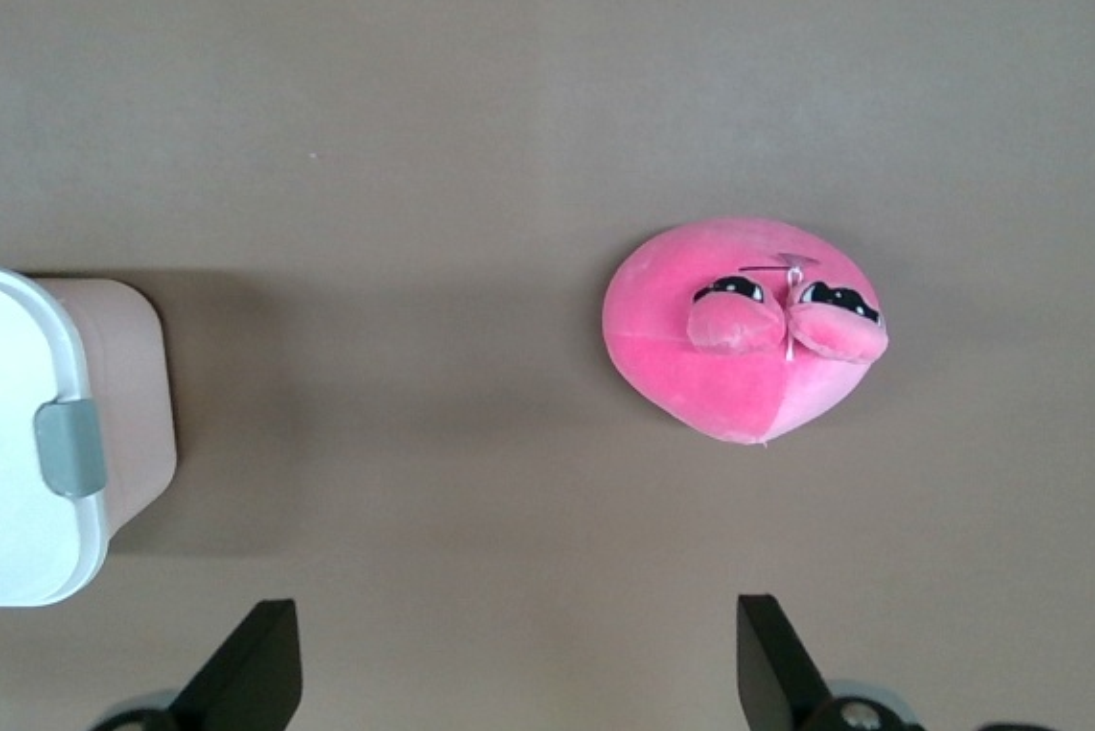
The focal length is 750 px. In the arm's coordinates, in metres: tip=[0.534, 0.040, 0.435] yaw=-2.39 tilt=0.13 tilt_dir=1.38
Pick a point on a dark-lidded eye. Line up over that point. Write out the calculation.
Dark-lidded eye: at (821, 294)
Where the gripper would land: (601, 321)
Gap right in the image ≈ 0.128 m
Gap up in the image ≈ 0.032 m
Image right, in the arm's axes = (cos(yaw), sin(yaw)) = (cos(-2.39), sin(-2.39)) = (-0.731, -0.683)
Image up, in the arm's axes = (-sin(yaw), cos(yaw)) = (0.683, -0.731)
Move = gap right × image right + gap up × image up = 0.128 × (-0.731, -0.683) + 0.032 × (0.683, -0.731) = (-0.072, -0.111) m
New position = tip + move = (0.534, 0.040) + (-0.072, -0.111) = (0.462, -0.071) m
Length of the move = √((-0.072)² + (-0.111)²) = 0.132 m
Lined up before the move (within 0.02 m)? 0.132 ≥ 0.02, so no
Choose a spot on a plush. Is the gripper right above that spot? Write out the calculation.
Plush: at (741, 323)
Where the gripper would land: (601, 321)
Gap right in the image ≈ 0.079 m
Gap up in the image ≈ 0.022 m
Image right, in the arm's axes = (cos(yaw), sin(yaw)) = (cos(-2.39), sin(-2.39)) = (-0.731, -0.683)
Image up, in the arm's axes = (-sin(yaw), cos(yaw)) = (0.683, -0.731)
Move = gap right × image right + gap up × image up = 0.079 × (-0.731, -0.683) + 0.022 × (0.683, -0.731) = (-0.043, -0.070) m
New position = tip + move = (0.534, 0.040) + (-0.043, -0.070) = (0.491, -0.030) m
Length of the move = √((-0.043)² + (-0.070)²) = 0.082 m
Lined up (within 0.02 m)? 0.082 ≥ 0.02, so no
